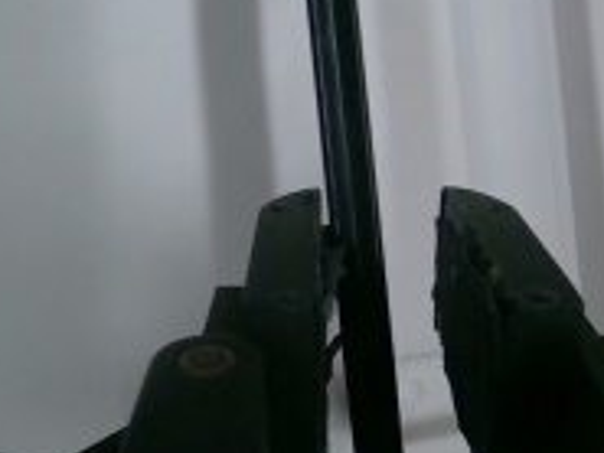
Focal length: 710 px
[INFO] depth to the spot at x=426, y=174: 149 mm.
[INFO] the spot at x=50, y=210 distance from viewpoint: 135 mm.
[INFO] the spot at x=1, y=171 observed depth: 132 mm.
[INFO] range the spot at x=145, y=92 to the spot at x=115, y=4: 19 mm.
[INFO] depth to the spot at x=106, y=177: 138 mm.
